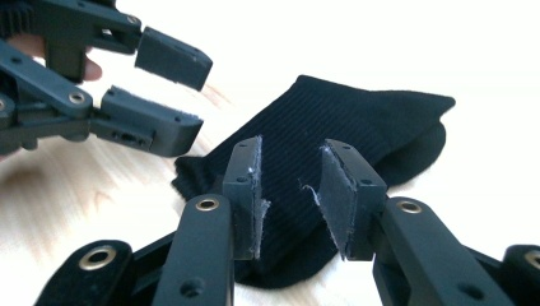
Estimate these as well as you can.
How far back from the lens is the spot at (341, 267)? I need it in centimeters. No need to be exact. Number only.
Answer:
14
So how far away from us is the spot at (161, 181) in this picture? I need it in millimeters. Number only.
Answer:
182
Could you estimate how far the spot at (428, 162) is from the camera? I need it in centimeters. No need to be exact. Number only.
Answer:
16
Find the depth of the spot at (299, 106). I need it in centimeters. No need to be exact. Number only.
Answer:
18
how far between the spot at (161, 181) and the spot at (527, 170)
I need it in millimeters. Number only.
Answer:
222
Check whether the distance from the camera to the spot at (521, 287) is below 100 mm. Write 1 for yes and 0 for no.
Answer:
1
